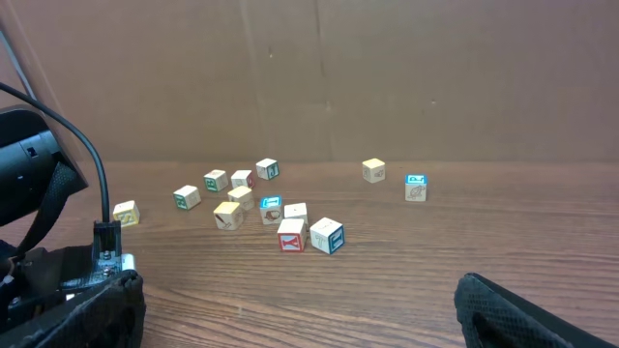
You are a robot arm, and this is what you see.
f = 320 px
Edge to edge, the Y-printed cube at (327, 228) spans 46 mm.
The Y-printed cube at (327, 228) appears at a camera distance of 387 mm.
